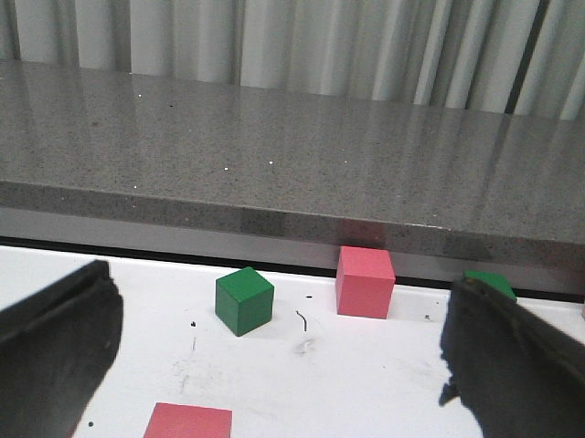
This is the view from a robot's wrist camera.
camera-to-spot at [523, 373] distance ... 7.4 cm.
the flat pink block near [187, 422] depth ... 33.2 cm.
the spot at [306, 187] depth estimate ... 62.8 cm.
nearest pick (the spot at [45, 239], the spot at [317, 75]) ... The spot at [45, 239].
straight-line distance the flat pink block near [187, 422] to the spot at [48, 386] ... 29.4 cm.
the spot at [161, 218]/the spot at [155, 18] closer to camera ... The spot at [161, 218].
the spot at [48, 386] range from camera ... 7.3 cm.
